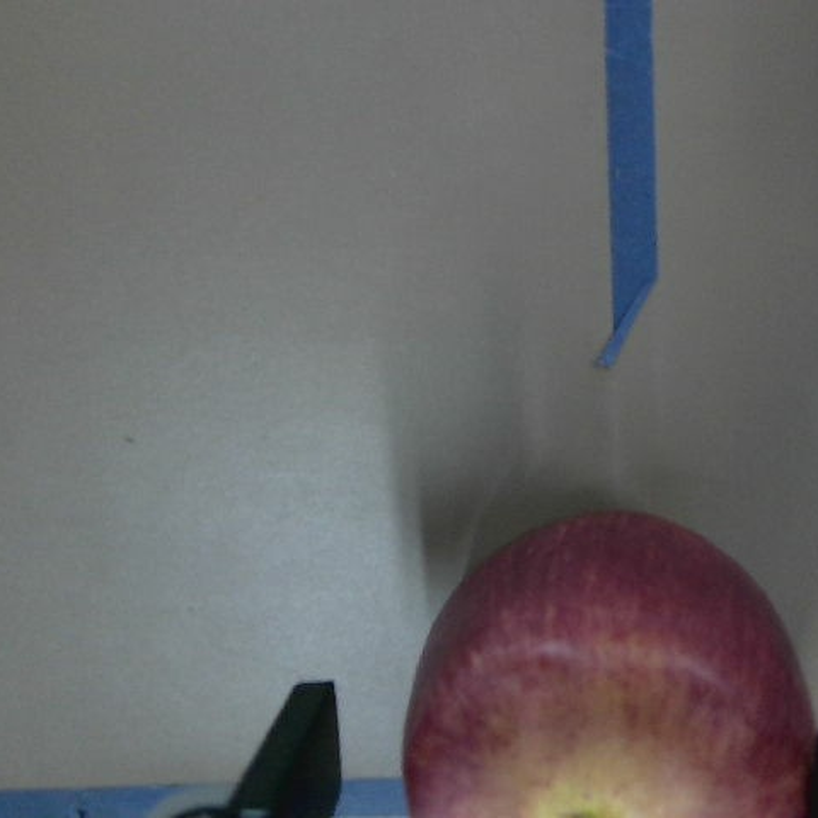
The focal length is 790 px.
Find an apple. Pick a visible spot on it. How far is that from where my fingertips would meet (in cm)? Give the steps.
Where the fingertips would meet: pixel (573, 694), depth ~ 16.0 cm
Apple: pixel (607, 673), depth ~ 12.9 cm
Ahead = object depth - fingertip depth = 12.9 - 16.0 = -3.1 cm
Right of the fingertips ~ 0.3 cm
Down from the fingertips ~ -1.5 cm
Distance = sqrt(ahead**2 + right**2 + down**2) = sqrt((-3.1)**2 + 0.3**2 + (-1.5)**2) = 3.5 cm
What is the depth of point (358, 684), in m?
0.18
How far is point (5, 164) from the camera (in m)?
0.17
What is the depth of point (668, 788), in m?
0.12
